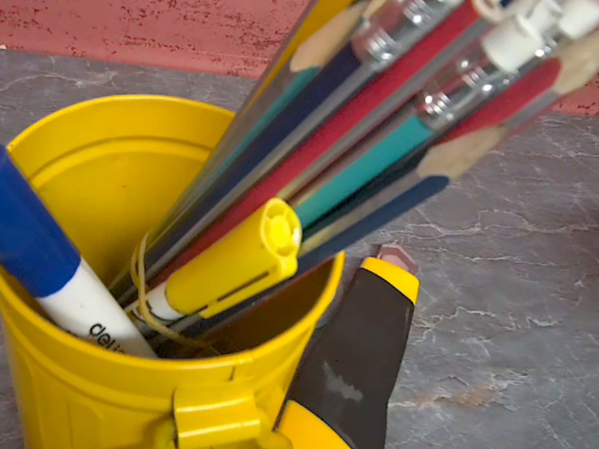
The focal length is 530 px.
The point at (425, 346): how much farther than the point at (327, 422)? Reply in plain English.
Roughly 6.4 cm farther from the camera.
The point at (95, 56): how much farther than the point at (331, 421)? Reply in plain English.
Roughly 21.3 cm farther from the camera.
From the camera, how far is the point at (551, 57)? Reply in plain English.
Close to 9.7 cm.
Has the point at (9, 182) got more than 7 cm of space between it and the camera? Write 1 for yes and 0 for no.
1
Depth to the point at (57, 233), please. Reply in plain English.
It's roughly 10.9 cm from the lens.
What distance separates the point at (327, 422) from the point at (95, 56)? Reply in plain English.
I get 34.7 cm.
